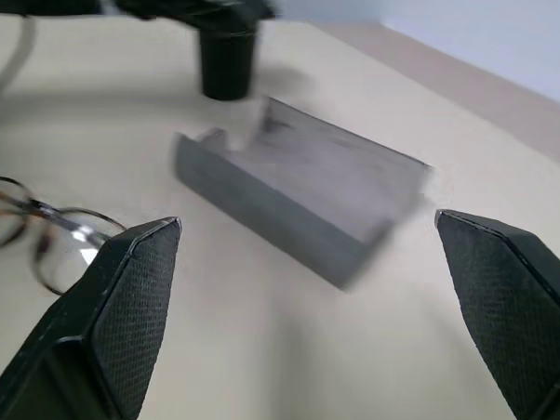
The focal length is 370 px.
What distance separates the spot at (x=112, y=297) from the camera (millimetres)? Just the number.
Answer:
61
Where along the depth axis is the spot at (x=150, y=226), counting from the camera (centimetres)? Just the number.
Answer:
8.6
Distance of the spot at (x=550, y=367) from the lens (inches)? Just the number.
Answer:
2.4
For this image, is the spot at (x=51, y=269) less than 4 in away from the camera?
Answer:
no
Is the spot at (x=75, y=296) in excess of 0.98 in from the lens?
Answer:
yes
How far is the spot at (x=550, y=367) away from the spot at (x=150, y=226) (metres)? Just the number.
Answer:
0.082
